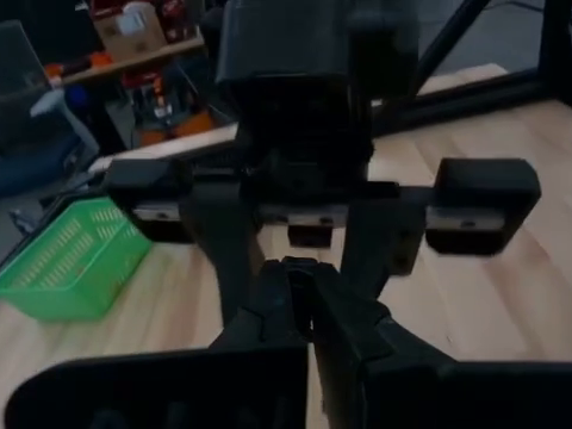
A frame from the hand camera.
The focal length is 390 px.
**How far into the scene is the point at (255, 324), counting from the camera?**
0.068 m

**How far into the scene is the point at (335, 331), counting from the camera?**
0.076 m

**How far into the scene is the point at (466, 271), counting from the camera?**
0.310 m

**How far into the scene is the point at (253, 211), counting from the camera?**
0.167 m

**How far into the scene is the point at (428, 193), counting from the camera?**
0.156 m

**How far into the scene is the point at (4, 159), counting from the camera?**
2.048 m

